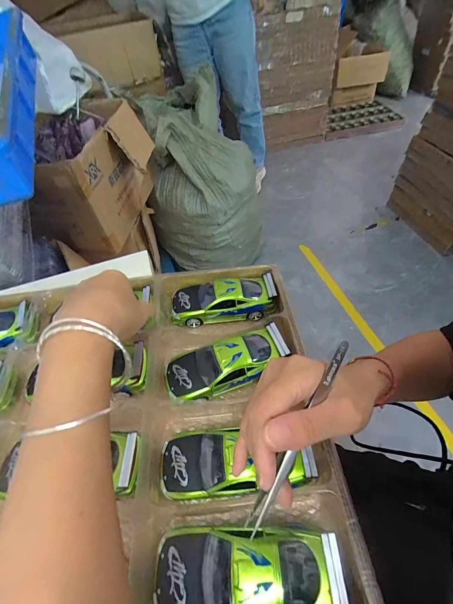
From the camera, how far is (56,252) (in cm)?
67.0

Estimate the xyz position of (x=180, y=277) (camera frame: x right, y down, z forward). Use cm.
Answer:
(-5.9, -3.1, 36.9)

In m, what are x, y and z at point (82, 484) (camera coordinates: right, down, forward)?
(-0.070, 0.089, 0.139)

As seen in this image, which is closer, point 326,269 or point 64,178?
point 64,178

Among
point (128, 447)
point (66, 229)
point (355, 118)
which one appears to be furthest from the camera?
point (355, 118)

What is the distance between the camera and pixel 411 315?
122.5cm

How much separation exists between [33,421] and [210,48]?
1688mm

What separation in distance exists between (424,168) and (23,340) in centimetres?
152.3

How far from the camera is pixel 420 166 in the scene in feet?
4.063

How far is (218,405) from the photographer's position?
0.302 m

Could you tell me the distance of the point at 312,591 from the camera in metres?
0.196

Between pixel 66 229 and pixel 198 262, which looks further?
pixel 198 262

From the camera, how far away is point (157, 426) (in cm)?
28.9

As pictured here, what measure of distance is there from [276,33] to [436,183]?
1.170 m

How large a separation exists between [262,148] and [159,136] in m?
0.969

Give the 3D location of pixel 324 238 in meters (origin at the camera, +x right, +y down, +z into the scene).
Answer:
(0.522, -0.335, 1.521)

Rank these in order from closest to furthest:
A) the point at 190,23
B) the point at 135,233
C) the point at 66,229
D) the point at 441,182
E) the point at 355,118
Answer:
the point at 66,229
the point at 135,233
the point at 441,182
the point at 190,23
the point at 355,118

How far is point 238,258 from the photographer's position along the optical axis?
1184 millimetres

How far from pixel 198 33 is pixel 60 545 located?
174.6cm

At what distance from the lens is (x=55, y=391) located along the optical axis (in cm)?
16.1

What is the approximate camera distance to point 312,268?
1389mm

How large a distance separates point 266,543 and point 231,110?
1.848 meters
